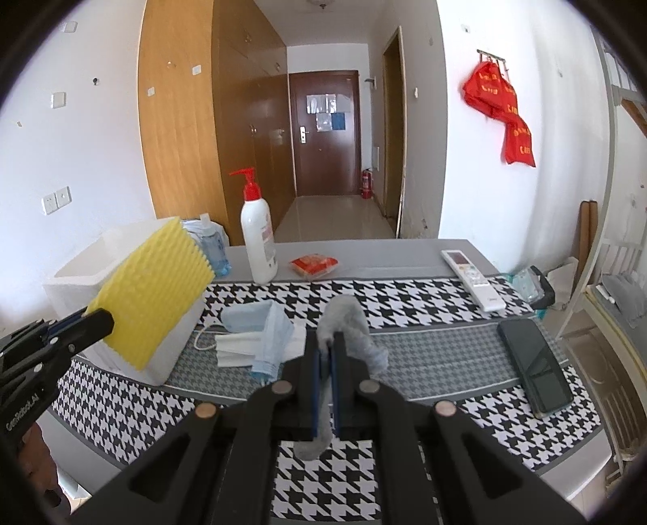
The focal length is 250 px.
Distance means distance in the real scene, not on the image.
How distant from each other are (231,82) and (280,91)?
165.7 centimetres

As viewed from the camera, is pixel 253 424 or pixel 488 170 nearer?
pixel 253 424

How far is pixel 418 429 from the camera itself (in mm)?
63

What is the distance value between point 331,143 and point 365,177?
74.6 cm

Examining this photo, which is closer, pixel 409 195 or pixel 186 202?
pixel 186 202

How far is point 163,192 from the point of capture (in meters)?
1.338

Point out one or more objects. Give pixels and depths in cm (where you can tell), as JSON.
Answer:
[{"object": "houndstooth-covered table", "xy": [439, 367], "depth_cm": 25.9}, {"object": "grey sock", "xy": [356, 323], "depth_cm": 13.1}, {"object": "orange packet", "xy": [313, 265], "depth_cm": 43.3}, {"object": "dark phone", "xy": [534, 368]}, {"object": "remote", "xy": [471, 279], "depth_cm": 37.4}, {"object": "red-capped pump bottle", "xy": [259, 238], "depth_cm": 38.7}]

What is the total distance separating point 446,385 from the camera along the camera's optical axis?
0.236 metres

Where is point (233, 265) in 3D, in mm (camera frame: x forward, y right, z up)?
(497, -190, 20)

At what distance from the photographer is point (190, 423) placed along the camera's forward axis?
0.186 ft

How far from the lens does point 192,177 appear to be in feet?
4.238

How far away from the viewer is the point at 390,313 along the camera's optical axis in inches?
13.72

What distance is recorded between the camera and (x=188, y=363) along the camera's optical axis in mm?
280

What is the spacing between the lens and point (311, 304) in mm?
378

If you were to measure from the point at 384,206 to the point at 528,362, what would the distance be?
281.0 centimetres

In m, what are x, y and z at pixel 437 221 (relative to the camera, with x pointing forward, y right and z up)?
(1.312, 0.660, 0.308)

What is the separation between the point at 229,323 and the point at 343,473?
0.758 ft

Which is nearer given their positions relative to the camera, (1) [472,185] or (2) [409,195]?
(1) [472,185]
